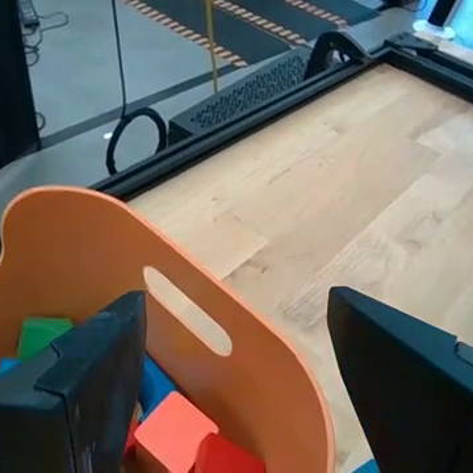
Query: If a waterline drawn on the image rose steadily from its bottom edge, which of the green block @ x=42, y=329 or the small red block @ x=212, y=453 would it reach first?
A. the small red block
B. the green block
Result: A. the small red block
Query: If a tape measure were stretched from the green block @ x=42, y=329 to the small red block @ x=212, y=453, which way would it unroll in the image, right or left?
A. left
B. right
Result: B. right
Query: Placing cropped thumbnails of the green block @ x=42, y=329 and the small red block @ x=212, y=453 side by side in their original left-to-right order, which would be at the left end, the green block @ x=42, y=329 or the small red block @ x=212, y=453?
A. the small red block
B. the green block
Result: B. the green block
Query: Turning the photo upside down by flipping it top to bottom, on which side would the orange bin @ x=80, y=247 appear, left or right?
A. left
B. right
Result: A. left
